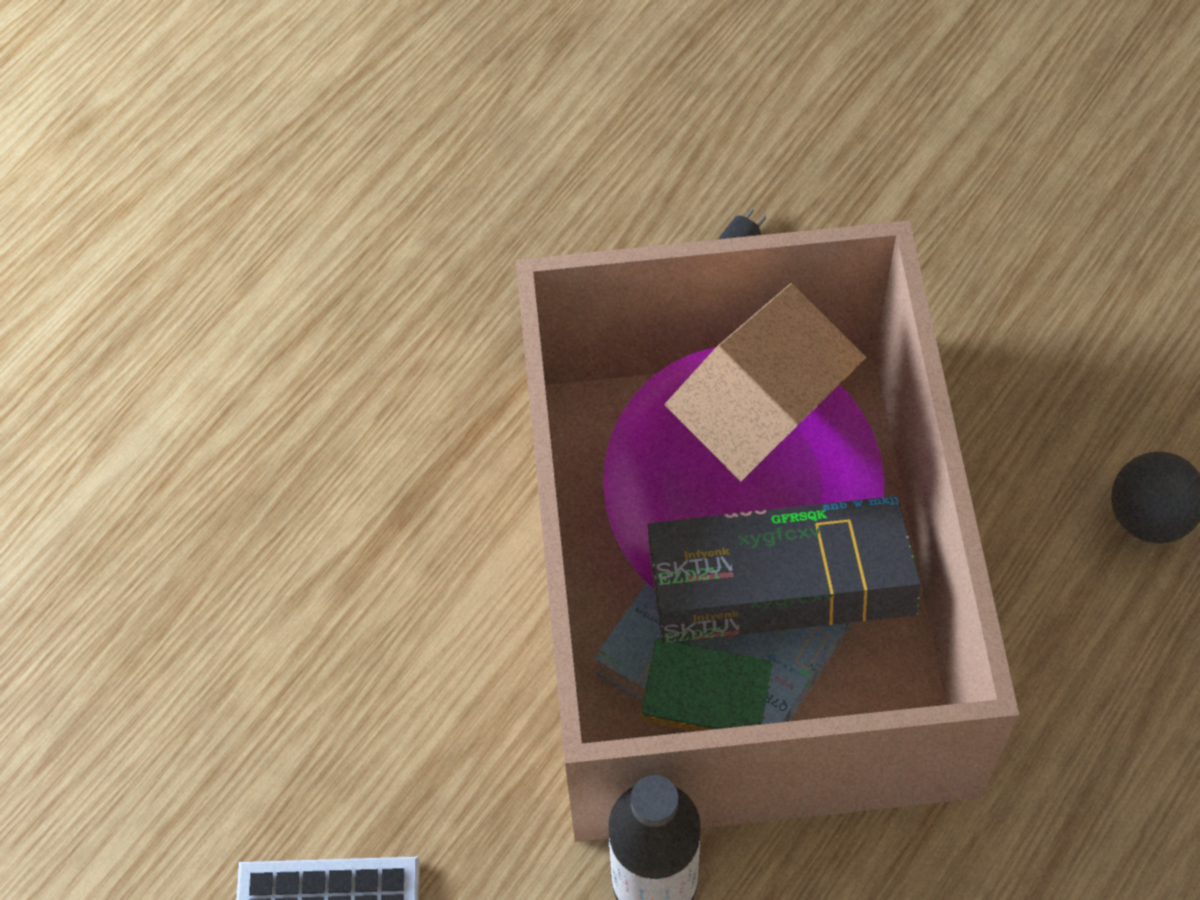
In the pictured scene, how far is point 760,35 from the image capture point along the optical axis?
69.16 inches

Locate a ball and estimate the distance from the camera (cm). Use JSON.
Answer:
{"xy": [1157, 497], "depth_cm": 144.3}

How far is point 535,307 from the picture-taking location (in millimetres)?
1417

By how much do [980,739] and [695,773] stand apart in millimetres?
194

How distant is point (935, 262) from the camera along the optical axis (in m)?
1.63

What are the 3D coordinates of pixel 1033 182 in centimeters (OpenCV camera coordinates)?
(37.9, -23.4, 166.8)

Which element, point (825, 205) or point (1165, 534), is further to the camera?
point (825, 205)

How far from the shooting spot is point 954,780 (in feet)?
4.46

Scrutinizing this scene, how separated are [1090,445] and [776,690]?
34.8 centimetres

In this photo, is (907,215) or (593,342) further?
(907,215)

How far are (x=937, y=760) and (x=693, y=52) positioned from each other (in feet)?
2.42

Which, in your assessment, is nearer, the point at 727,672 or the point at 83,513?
the point at 727,672

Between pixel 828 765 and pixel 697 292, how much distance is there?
0.39 m

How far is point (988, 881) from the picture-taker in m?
1.37

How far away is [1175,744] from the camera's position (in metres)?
1.42

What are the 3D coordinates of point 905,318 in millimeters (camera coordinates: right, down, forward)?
(230, -99, 1438)

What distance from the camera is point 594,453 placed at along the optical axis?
1.55m

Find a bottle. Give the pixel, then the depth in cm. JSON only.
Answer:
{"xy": [654, 842], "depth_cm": 123.1}

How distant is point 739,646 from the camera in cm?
142.7
